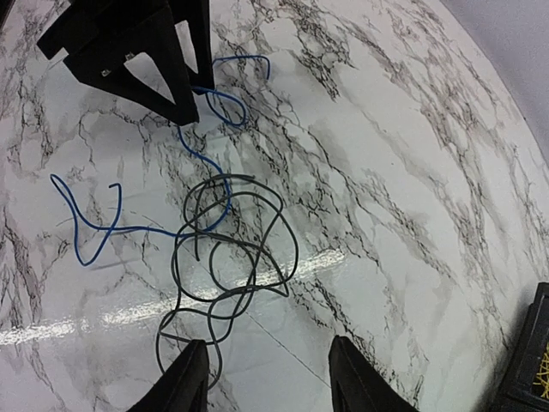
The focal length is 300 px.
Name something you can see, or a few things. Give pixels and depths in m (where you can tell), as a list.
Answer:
- black coil (293,256): 0.210 m
- blue wire (229,205)

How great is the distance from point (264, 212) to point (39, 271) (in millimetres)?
185

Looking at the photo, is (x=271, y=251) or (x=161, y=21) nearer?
(x=161, y=21)

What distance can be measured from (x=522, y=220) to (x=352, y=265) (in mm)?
235

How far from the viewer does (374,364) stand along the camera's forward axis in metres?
0.191

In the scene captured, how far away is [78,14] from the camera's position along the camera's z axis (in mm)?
97

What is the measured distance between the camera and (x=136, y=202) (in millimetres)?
207

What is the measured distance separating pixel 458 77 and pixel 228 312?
1.246ft

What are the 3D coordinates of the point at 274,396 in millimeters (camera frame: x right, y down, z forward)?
(5, 135, 176)

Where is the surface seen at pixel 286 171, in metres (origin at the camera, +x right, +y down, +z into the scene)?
(0.015, -0.025, 0.230)

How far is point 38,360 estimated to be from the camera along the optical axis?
0.516 ft

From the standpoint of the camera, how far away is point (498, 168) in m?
0.268

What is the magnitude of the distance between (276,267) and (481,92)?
14.01 inches

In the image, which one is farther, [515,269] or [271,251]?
[515,269]

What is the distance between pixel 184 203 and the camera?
209mm

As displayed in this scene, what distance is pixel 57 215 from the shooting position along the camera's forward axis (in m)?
0.195

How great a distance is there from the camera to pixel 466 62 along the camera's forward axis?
322 mm

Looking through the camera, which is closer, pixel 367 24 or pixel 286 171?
pixel 286 171
